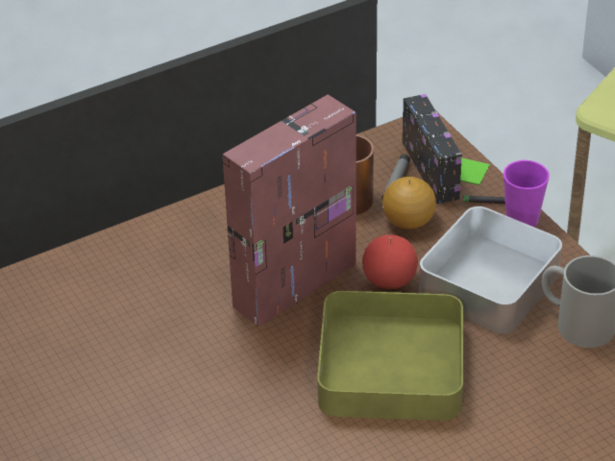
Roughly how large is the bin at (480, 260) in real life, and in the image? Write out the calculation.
Physical span: about 17.2 cm
Endpoints: (441, 238), (542, 295)
Span in the image = sqrt((542 - 441)^2 + (295 - 238)^2) = 116 px
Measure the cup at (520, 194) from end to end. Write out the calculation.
Physical span: about 9.3 cm
Endpoints: (515, 219), (529, 160)
Span in the image = sqrt((529 - 515)^2 + (219 - 160)^2) = 61 px
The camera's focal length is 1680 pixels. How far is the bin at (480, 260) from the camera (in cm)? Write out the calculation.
Distance from the camera = focal length * physical span / span in the image = 1680 * 17.2 / 116 = 249.1 cm
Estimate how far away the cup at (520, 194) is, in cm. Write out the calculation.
Distance from the camera = focal length * physical span / span in the image = 1680 * 9.3 / 61 = 256.1 cm
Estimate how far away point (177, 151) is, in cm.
286.5
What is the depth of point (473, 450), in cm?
226.2
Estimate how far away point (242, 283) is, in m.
2.421
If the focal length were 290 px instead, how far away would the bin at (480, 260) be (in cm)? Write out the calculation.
Distance from the camera = focal length * physical span / span in the image = 290 * 17.2 / 116 = 43.0 cm
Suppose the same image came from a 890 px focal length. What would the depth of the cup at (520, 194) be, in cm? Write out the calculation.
Distance from the camera = focal length * physical span / span in the image = 890 * 9.3 / 61 = 135.7 cm
